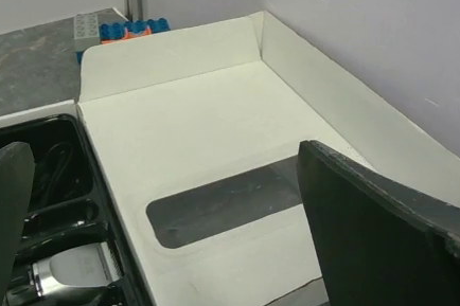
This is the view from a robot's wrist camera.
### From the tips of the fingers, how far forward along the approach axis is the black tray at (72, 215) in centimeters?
About 7.2 centimetres along the axis.

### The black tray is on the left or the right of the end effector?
Left!

